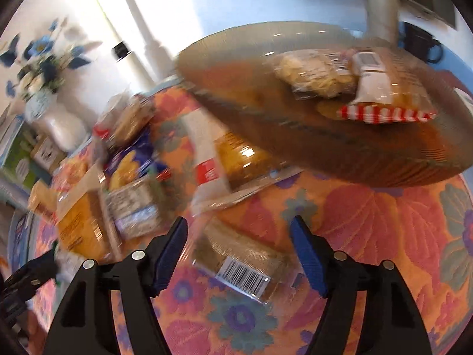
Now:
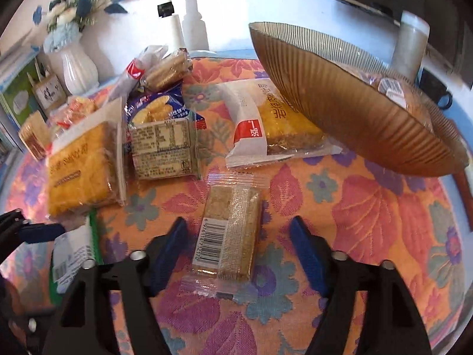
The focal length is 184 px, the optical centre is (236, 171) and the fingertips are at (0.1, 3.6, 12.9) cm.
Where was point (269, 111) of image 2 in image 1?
[225, 143]
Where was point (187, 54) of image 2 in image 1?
[143, 98]
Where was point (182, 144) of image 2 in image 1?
[150, 202]
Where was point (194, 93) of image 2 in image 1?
[165, 131]
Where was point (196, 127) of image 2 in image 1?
[161, 179]
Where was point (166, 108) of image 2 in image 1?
[134, 165]
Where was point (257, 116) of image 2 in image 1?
[212, 153]
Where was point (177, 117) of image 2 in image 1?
[142, 174]
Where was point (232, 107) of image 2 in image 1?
[193, 146]
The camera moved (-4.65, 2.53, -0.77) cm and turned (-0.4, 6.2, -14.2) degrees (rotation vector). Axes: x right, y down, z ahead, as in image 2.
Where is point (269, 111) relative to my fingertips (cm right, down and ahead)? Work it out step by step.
In image 1: (225, 143)
Lens distortion: small
Corrected for the turn = (225, 143) rotated by (0.4, -6.2, 14.2) degrees = (212, 137)
Shift in x = 212 - 269 = -57 px
Pixels from centre = 212 - 236 = -24 px
Depth = (focal length * move right - pixels from centre * move ahead) / shift = (184 * (-4.65) - (-24) * (-0.77)) / (-57) = (-855.6 - 18.48) / (-57) = -874.08 / (-57) = 15.3 cm
Right of the camera ≈ 2.9 cm
Down from the camera ≈ -5.3 cm
From the fingertips = (right, down, depth) - fingertips = (2.9, -5.3, 15.3) - (0.1, 3.6, 12.9) = (2.8, -8.9, 2.4) cm
If I closed now, would that point be between the fingertips? no
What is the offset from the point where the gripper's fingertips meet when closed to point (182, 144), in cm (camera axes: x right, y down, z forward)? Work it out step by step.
In image 1: (150, 202)
Lens distortion: too large to triangulate
Estimated depth ≈ 13.4 cm
Right of the camera ≈ -4.1 cm
Down from the camera ≈ -2.1 cm
From the fingertips = (right, down, depth) - fingertips = (-4.1, -2.1, 13.4) - (0.1, 3.6, 12.9) = (-4.2, -5.7, 0.5) cm
If I closed now, would that point be between the fingertips? no
